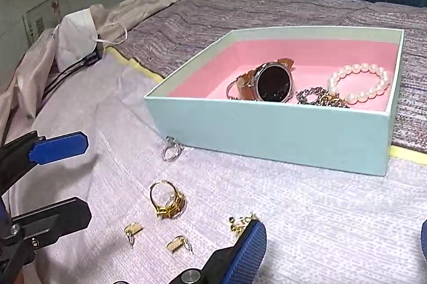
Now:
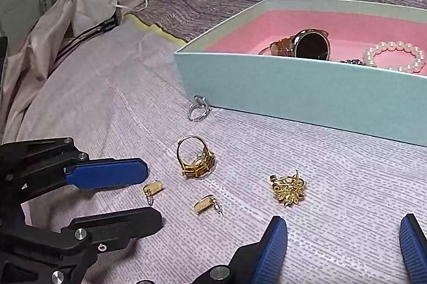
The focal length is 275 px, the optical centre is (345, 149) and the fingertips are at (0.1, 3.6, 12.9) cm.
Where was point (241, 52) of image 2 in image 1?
[206, 93]
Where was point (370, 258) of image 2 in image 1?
out of view
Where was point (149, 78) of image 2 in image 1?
[127, 117]
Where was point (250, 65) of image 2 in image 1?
[212, 109]
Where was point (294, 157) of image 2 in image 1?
[254, 195]
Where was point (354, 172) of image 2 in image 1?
[309, 208]
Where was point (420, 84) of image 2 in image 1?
[368, 118]
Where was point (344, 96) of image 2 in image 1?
[297, 135]
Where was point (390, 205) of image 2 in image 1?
[342, 240]
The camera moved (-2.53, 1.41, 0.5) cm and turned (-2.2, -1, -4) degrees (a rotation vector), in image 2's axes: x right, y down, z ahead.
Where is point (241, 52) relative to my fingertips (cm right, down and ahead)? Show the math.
Same point in image 1: (206, 93)
Lens distortion: too large to triangulate
Depth by eye ≈ 26.0 cm
Right of the camera ≈ -10.9 cm
Down from the camera ≈ -10.2 cm
From the fingertips = (right, down, depth) - fingertips = (-10.9, -10.2, 26.0) - (0.1, 3.6, 12.9) = (-11.0, -13.8, 13.1) cm
Would closing now pinch that exact spot? no
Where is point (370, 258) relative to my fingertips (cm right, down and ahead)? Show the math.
Same point in image 1: out of view, so can't triangulate
Depth by eye ≈ 11.6 cm
Right of the camera ≈ 1.1 cm
Down from the camera ≈ 4.9 cm
From the fingertips = (right, down, depth) - fingertips = (1.1, 4.9, 11.6) - (0.1, 3.6, 12.9) = (1.0, 1.3, -1.3) cm
Would closing now pinch that exact spot? yes
